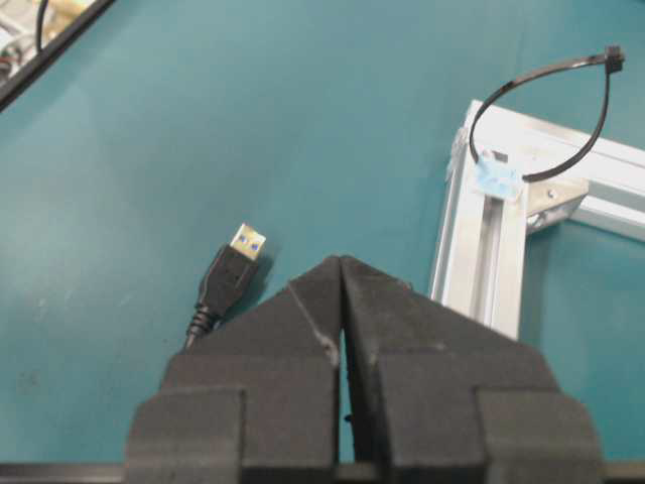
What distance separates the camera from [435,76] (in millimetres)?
368

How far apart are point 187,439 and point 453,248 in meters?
0.194

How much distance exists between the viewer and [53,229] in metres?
0.264

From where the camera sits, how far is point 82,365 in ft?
0.761

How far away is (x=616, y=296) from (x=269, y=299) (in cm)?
22.3

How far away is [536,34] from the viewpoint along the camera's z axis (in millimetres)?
412

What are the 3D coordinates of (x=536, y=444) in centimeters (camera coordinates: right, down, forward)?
(2.6, 2.3, 7.7)

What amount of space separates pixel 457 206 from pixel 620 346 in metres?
0.090

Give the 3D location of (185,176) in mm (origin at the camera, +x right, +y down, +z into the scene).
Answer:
(-59, -33, 292)

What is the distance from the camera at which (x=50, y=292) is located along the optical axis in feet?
0.809

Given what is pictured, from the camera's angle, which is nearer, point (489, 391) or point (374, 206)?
point (489, 391)

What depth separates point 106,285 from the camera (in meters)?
0.252

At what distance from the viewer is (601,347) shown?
27.2 centimetres

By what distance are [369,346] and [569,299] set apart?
0.210 meters

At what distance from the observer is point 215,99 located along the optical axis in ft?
1.071

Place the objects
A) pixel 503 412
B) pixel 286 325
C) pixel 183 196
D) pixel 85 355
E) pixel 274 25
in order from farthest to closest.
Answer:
pixel 274 25, pixel 183 196, pixel 85 355, pixel 286 325, pixel 503 412

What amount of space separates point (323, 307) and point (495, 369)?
0.037 m

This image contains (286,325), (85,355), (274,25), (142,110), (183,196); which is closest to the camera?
(286,325)

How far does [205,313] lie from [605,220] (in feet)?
0.632

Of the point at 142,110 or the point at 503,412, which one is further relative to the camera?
the point at 142,110

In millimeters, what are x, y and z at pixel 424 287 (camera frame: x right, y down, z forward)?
(45, 16, 277)

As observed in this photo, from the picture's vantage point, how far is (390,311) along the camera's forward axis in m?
0.110

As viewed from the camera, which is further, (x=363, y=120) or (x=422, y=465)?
(x=363, y=120)
